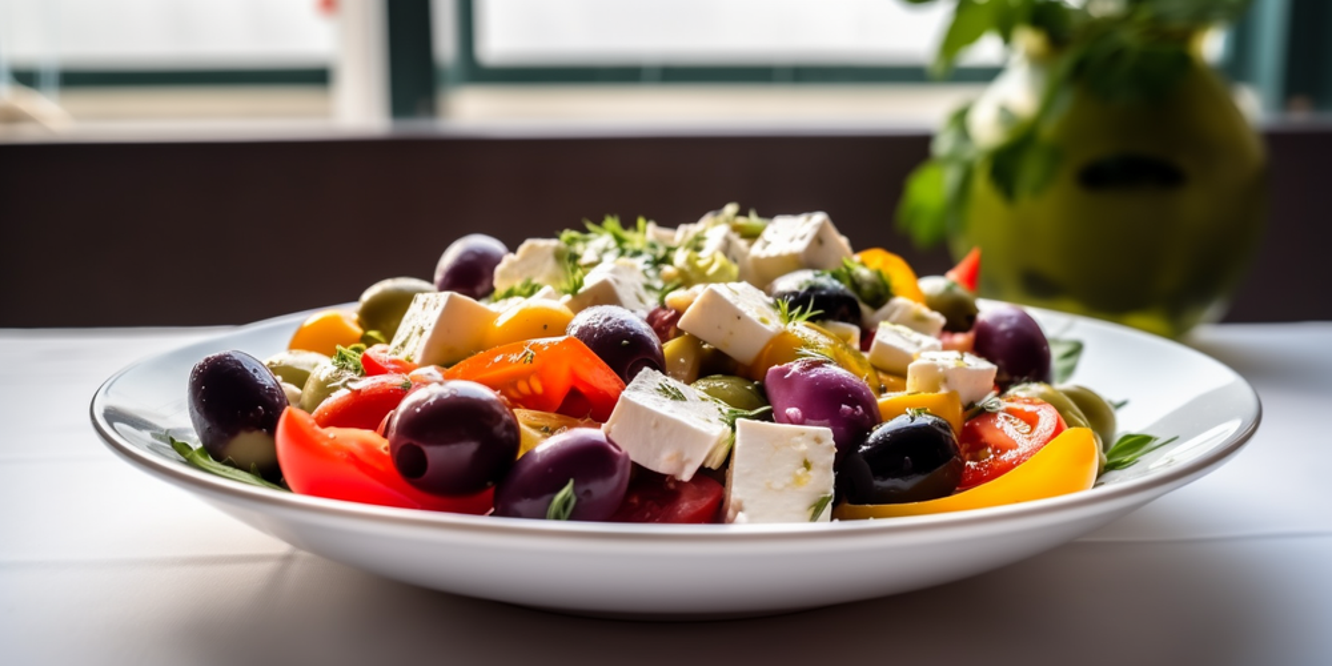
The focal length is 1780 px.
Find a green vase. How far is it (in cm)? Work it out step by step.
Position in the image: (1123, 205)
Opposite edges: (966, 216), (1264, 192)
Size in pixels = √((1264 − 966)² + (216 − 192)²) = 299 px
Physical size ≈ 12.4 cm
Depth = focal length × physical size / size in pixels = 1780 × 12.4 / 299 = 73.8 cm
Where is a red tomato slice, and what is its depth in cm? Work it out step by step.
Position in the image: (354, 469)
Opposite edges: (275, 437), (485, 512)
Size in pixels = √((485 − 275)² + (512 − 437)²) = 223 px
Physical size ≈ 4.8 cm
Depth = focal length × physical size / size in pixels = 1780 × 4.8 / 223 = 38.3 cm
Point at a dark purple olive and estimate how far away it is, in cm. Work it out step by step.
Position in the image: (564, 469)
Opposite edges: (496, 496), (629, 462)
Size in pixels = √((629 − 496)² + (496 − 462)²) = 137 px
Physical size ≈ 2.9 cm
Depth = focal length × physical size / size in pixels = 1780 × 2.9 / 137 = 37.7 cm
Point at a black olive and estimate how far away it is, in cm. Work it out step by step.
Position in the image: (237, 410)
Opposite edges: (216, 353), (269, 480)
Size in pixels = √((269 − 216)² + (480 − 353)²) = 138 px
Physical size ≈ 3.3 cm
Depth = focal length × physical size / size in pixels = 1780 × 3.3 / 138 = 42.6 cm
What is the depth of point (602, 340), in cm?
43.8
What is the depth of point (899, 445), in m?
0.401
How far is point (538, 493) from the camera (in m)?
0.372
